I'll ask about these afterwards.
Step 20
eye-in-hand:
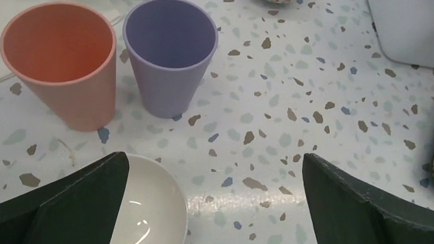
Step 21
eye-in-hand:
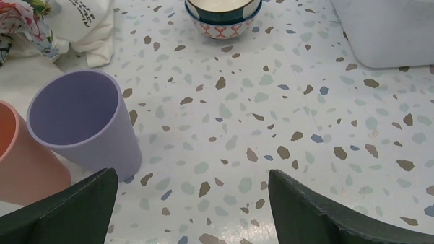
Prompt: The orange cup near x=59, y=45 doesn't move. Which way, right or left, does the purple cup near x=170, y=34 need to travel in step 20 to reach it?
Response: left

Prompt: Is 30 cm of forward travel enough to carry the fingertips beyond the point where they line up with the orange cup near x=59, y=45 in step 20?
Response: yes

